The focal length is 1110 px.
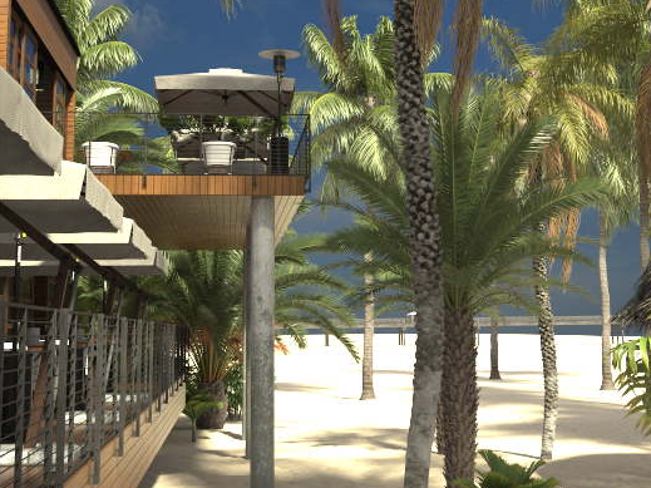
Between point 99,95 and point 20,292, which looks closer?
point 20,292

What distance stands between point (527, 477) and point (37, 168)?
7.24m

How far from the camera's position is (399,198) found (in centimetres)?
1665

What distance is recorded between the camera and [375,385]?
55.8 metres

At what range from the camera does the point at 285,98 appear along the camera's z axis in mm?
20807

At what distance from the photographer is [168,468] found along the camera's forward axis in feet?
72.4

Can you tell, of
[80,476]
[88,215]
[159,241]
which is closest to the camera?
[80,476]

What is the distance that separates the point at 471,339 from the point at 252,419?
3932 millimetres

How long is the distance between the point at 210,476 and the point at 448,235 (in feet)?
25.6

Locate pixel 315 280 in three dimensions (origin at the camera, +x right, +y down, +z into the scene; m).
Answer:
(-0.27, 1.01, 31.76)

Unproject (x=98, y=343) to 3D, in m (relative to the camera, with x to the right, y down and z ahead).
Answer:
(-1.57, 0.68, 7.89)

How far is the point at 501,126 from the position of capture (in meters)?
25.4

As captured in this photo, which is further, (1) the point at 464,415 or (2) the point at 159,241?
(2) the point at 159,241

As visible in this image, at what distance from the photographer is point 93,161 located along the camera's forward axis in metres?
19.0

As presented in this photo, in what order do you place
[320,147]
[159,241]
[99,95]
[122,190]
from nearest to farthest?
[122,190]
[159,241]
[99,95]
[320,147]

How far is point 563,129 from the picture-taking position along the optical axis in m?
22.7

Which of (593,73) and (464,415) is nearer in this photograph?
(464,415)

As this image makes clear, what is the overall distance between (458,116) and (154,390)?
18.1 feet

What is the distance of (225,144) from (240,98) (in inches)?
144

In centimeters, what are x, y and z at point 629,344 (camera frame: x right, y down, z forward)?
(207, 68, 758)

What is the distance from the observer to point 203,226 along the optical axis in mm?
22709

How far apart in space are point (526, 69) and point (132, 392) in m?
15.9

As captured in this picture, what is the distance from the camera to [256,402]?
1781 cm
